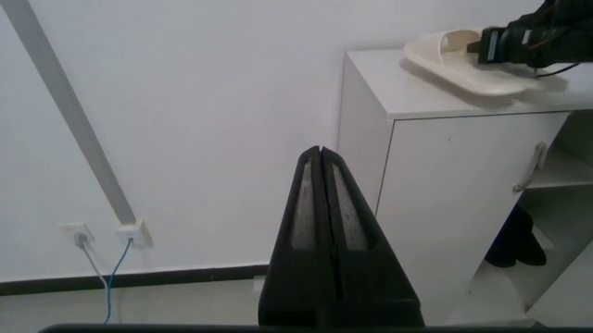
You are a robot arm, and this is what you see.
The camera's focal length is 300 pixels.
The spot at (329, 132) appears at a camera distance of 79.6 cm.
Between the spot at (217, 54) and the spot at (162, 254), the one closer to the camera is the spot at (217, 54).
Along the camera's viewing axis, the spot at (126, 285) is 112.2 cm out.
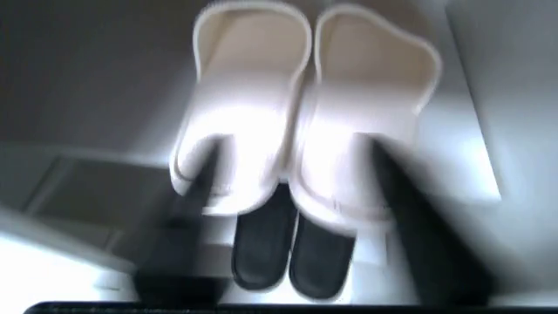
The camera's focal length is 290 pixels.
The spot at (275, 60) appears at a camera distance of 22.6 cm.
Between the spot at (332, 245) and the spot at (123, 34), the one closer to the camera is the spot at (123, 34).
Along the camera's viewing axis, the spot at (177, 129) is 21.1 cm out.
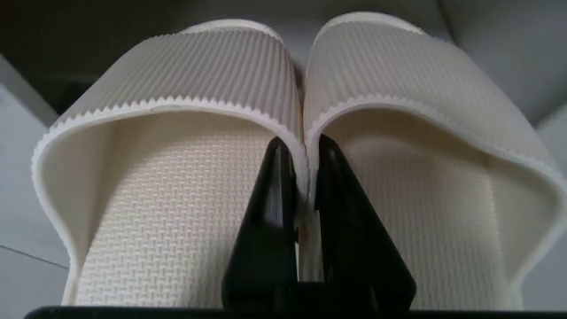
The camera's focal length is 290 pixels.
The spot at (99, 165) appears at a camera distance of 12.0 cm.
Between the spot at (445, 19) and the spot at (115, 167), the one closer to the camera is the spot at (115, 167).
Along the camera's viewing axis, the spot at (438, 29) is 26.7 cm out.
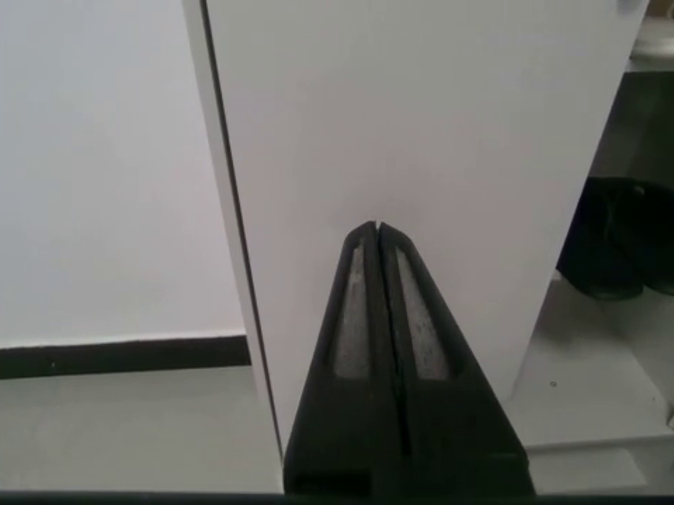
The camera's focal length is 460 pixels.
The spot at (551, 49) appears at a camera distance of 29.3 cm.
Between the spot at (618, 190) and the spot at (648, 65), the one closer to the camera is the spot at (648, 65).
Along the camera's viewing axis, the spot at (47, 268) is 73.0 cm out.
